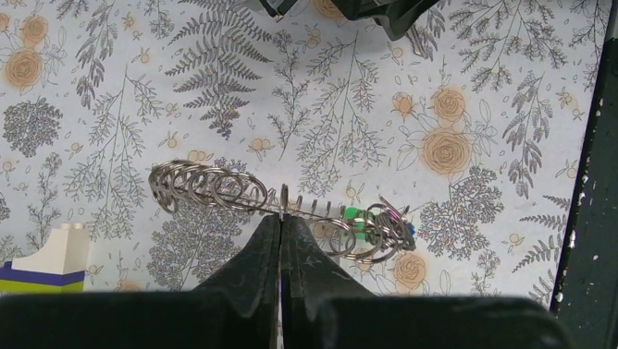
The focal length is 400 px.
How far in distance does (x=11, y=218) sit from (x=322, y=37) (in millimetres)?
341

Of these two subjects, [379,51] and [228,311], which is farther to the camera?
[379,51]

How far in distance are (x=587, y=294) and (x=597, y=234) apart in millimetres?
50

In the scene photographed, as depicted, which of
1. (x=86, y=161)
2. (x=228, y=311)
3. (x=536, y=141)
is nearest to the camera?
(x=228, y=311)

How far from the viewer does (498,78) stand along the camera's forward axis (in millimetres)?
351

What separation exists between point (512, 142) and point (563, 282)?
12.1 centimetres

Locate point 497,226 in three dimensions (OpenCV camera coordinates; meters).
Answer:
(0.157, 0.044, 0.338)

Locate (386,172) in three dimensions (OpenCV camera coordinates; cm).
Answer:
(6.7, -0.2, 34.8)

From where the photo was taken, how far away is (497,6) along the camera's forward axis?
358 millimetres

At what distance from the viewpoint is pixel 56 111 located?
1.225ft

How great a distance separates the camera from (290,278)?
0.284 ft

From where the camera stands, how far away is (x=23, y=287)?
1.062 feet

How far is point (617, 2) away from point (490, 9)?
105 mm

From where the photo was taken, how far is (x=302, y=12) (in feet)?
1.207

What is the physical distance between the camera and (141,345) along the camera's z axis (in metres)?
0.030

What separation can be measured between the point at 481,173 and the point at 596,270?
0.118 m

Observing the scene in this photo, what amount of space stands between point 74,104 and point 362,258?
0.307 meters

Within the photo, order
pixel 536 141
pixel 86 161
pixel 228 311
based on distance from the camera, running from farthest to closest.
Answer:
pixel 86 161 > pixel 536 141 > pixel 228 311

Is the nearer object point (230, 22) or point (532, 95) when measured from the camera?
point (532, 95)

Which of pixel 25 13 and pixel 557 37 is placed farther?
pixel 25 13

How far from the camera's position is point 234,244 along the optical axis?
34.9cm

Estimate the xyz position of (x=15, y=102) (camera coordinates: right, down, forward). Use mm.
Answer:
(-290, -72, 377)

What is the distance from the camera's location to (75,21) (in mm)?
382
